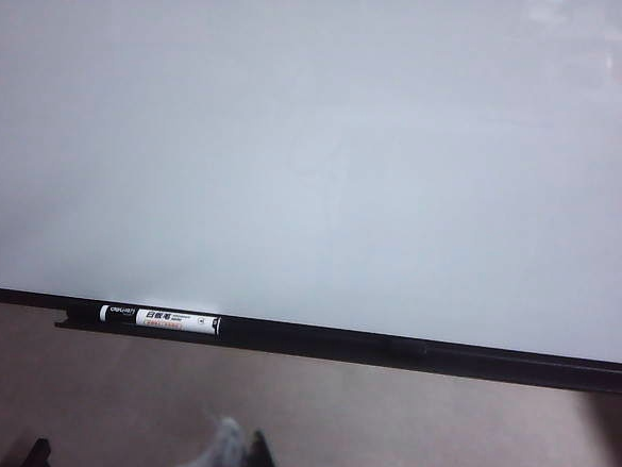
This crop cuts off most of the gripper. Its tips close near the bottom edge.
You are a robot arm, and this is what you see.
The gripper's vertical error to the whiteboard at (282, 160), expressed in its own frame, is 3.5 cm down.
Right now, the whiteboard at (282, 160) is 29.6 cm from the gripper tips.
